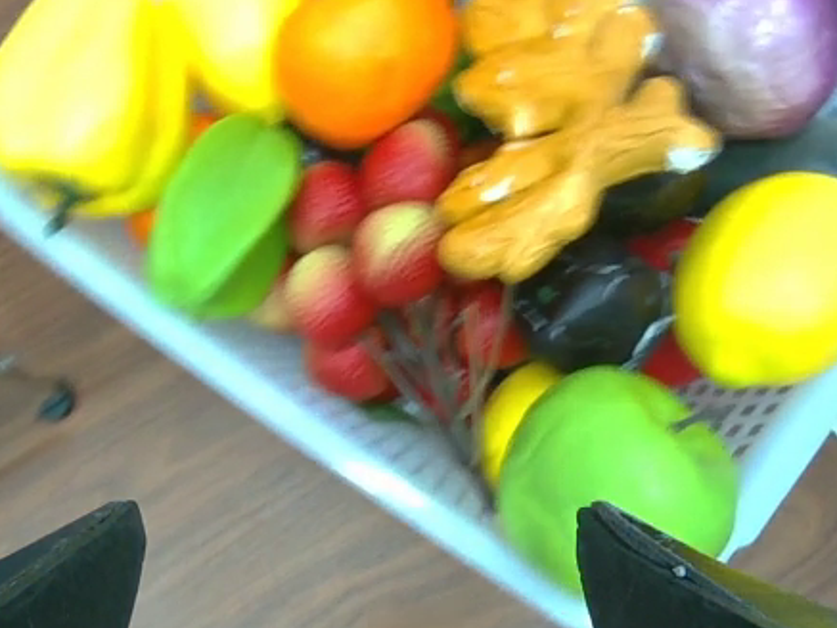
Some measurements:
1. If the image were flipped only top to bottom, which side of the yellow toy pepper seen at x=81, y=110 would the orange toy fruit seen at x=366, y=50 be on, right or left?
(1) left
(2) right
(2)
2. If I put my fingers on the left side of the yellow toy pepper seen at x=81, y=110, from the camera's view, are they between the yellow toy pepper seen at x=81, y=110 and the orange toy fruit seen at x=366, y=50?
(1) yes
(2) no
(2)
